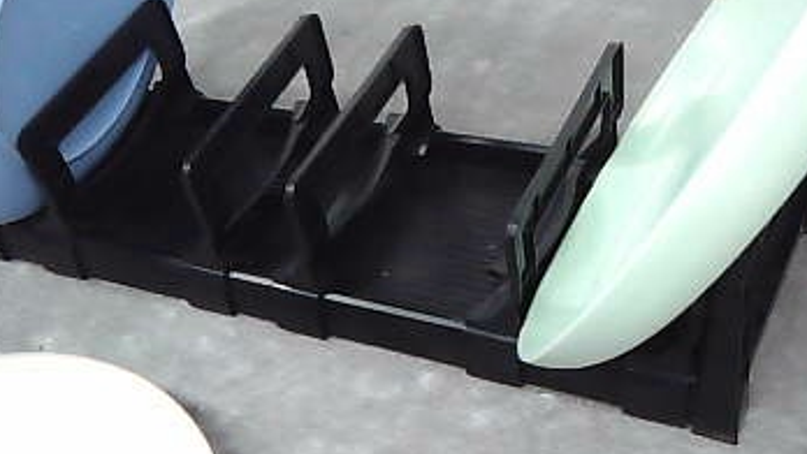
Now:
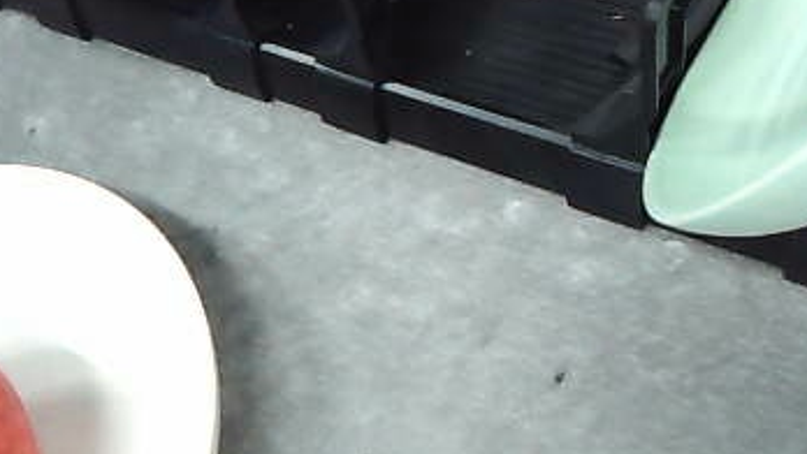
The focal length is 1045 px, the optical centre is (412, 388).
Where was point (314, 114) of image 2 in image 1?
[270, 322]
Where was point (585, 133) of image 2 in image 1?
[474, 319]
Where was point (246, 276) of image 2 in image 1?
[224, 440]
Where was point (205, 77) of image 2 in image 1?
[183, 301]
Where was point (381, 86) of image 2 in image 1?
[324, 297]
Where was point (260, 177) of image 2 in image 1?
[230, 368]
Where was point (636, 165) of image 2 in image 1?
[511, 338]
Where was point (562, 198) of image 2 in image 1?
[462, 369]
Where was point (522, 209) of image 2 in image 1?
[433, 378]
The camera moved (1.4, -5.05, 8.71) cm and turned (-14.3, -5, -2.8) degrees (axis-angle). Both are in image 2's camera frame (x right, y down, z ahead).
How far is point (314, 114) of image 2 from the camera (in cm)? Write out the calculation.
Same point in image 1: (270, 322)
Lens distortion: small
Corrected for the turn = (270, 322) rotated by (14.3, 5, 2.8) degrees = (368, 47)
Parallax in y = 47 - 114 = -67 px
Pixels from centre = 47 - 388 = -341 px
Depth = (focal length * move down - pixels from centre * move ahead) / parallax = (1045 * (-5.05) - (-341) * 8.71) / (-67) = (-5277.25 - (-2970.11)) / (-67) = -2307.14 / (-67) = 34.4 cm
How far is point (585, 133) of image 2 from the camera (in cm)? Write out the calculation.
Same point in image 1: (474, 319)
Lens distortion: small
Corrected for the turn = (474, 319) rotated by (14.3, 5, 2.8) degrees = (582, 51)
Parallax in y = 51 - 133 = -82 px
Pixels from centre = 51 - 388 = -337 px
Depth = (focal length * move down - pixels from centre * move ahead) / parallax = (1045 * (-5.05) - (-337) * 8.71) / (-82) = (-5277.25 - (-2935.27)) / (-82) = -2341.98 / (-82) = 28.6 cm
